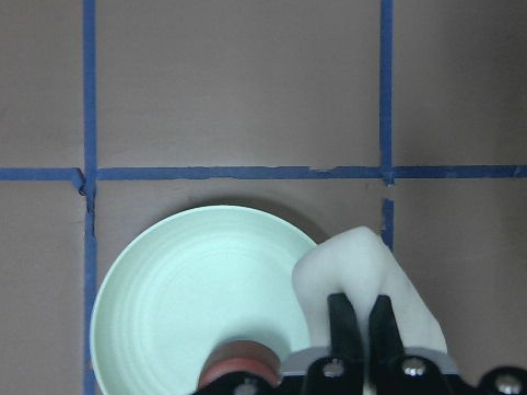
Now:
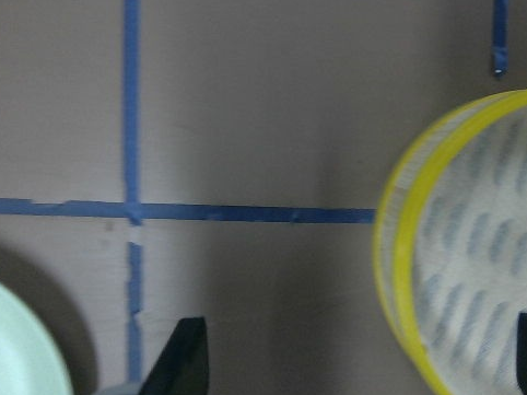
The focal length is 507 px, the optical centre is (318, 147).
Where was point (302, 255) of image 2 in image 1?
[523, 204]
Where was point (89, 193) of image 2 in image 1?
[352, 159]
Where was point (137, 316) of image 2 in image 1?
hidden
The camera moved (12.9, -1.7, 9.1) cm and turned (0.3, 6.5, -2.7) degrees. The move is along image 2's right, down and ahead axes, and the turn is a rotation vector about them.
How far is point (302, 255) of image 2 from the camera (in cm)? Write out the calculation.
Same point in image 1: (523, 204)
Lens distortion: small
With the camera's turn undone = (523, 204) rotated by (-0.3, -6.5, 2.7) degrees = (456, 212)
Disparity in x = 456 - 302 = 154 px
Pixels from centre = 456 - 318 = 138 px
Depth = (focal length × move right - pixels from centre × move ahead) / disparity = (507 × 12.9 - 138 × 9.1) / 154 = (6540.3 - 1255.8) / 154 = 5284.5 / 154 = 34.3 cm
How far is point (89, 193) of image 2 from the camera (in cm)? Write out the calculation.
Same point in image 1: (352, 159)
Lens distortion: small
With the camera's turn undone = (352, 159) rotated by (-0.3, -6.5, 2.7) degrees = (294, 162)
Disparity in x = 294 - 89 = 205 px
Pixels from centre = 294 - 318 = -24 px
Depth = (focal length × move right - pixels from centre × move ahead) / disparity = (507 × 12.9 - (-24) × 9.1) / 205 = (6540.3 - (-218.4)) / 205 = 6758.7 / 205 = 33.0 cm
